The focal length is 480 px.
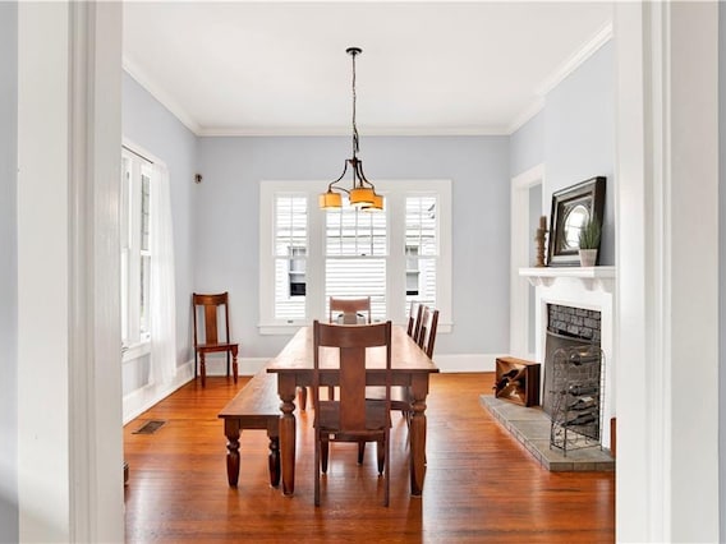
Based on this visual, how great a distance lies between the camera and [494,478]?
9.09 feet

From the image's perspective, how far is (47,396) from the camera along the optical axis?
30.5 inches

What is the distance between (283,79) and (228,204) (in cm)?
193

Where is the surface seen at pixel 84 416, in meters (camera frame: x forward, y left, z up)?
(0.80, 0.46, -0.24)

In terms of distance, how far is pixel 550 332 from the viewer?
3.97 metres

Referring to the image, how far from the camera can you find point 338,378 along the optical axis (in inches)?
97.9

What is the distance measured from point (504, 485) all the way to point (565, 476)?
414mm

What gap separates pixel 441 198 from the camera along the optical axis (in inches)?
221

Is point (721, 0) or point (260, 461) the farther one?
point (260, 461)

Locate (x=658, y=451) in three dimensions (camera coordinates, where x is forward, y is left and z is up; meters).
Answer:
(0.83, -0.50, -0.31)

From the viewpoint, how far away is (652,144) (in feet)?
2.72

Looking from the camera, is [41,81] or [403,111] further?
[403,111]

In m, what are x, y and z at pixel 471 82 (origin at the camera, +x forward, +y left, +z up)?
(4.19, -0.93, 1.65)

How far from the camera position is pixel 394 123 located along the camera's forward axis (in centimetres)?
532

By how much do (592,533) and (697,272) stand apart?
1853mm

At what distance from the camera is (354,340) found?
7.61 ft

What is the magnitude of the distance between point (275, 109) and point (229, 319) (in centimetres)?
241

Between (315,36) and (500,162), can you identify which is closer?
(315,36)

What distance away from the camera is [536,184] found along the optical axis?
5309mm

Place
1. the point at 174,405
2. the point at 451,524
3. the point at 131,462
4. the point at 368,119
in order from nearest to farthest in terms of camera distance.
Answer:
the point at 451,524 < the point at 131,462 < the point at 174,405 < the point at 368,119

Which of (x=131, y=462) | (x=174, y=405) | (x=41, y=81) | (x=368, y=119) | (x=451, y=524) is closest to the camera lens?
(x=41, y=81)

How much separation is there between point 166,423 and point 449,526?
2.45 meters

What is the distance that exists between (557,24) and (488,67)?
28.6 inches
